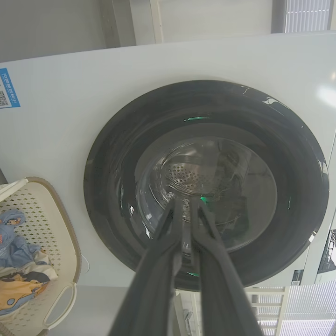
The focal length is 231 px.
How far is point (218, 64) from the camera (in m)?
0.346
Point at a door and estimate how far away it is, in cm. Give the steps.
Pixel: (108, 187)
Edge pixels: (86, 162), (326, 196)
Span in pixels = √((326 - 86)² + (196 - 162)²) = 242 px
True span ≈ 43.4 cm
Depth = focal length · true span / span in pixels = 231 · 43.4 / 242 = 41.4 cm
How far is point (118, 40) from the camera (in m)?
0.853
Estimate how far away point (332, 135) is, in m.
0.390
